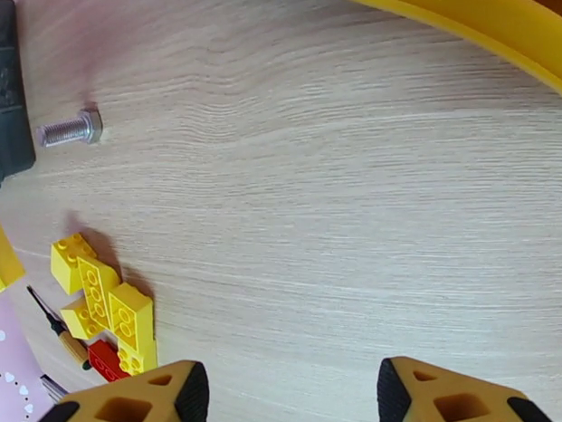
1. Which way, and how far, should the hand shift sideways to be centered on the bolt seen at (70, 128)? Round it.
left 15cm
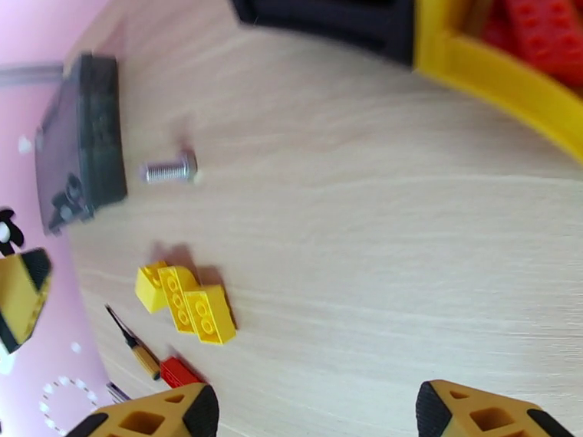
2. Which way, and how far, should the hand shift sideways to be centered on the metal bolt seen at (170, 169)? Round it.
left 11cm
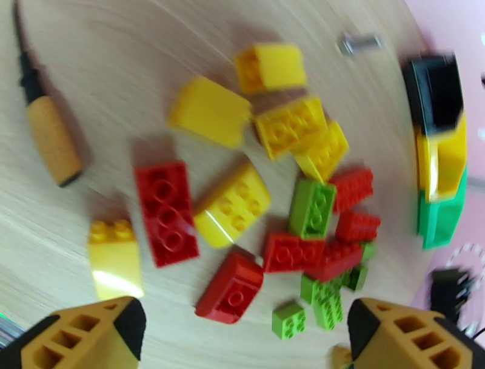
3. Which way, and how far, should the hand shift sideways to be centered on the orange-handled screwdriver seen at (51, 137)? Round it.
left 11cm
